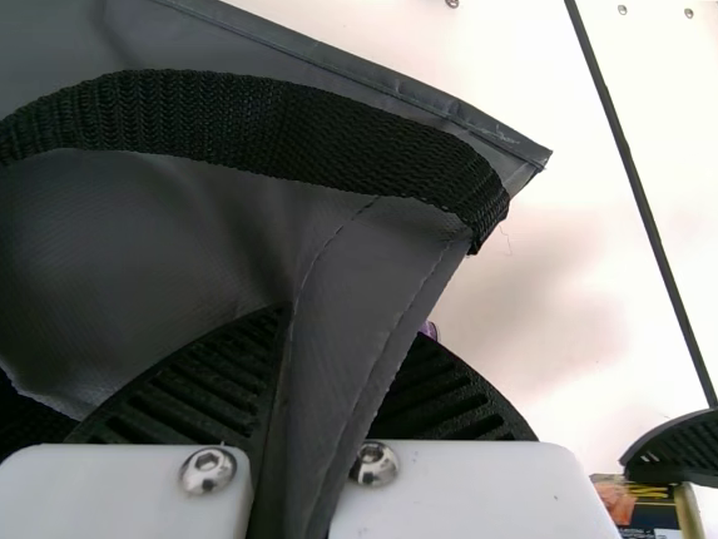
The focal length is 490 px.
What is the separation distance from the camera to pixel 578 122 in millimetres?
503

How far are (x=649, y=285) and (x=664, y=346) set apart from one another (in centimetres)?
6.3

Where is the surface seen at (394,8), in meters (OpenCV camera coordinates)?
(0.031, -0.232, 0.433)

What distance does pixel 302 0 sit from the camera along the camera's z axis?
0.395 metres

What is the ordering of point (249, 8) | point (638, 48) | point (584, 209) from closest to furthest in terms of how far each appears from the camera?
point (249, 8) → point (584, 209) → point (638, 48)

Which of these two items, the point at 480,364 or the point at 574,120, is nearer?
the point at 480,364

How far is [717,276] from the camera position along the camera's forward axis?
549 millimetres

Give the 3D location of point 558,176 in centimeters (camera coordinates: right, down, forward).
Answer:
(19.4, -9.1, 47.6)

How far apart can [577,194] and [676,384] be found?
0.214m

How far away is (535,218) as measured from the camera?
0.452 meters

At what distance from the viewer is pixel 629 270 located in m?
0.491

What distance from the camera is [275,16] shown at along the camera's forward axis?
38.2 centimetres

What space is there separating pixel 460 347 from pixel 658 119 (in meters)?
0.393

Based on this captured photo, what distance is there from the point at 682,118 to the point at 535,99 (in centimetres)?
23.4

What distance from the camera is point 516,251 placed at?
435 millimetres

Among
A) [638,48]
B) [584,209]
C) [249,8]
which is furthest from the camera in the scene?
[638,48]

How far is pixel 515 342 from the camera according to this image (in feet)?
1.358

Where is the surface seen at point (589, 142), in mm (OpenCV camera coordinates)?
(238, -131, 505)

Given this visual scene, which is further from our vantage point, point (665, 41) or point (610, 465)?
point (665, 41)

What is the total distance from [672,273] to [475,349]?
0.900ft

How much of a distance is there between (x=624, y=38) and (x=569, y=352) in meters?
0.385

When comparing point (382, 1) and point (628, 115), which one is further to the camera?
point (628, 115)

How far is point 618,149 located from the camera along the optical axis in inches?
20.53
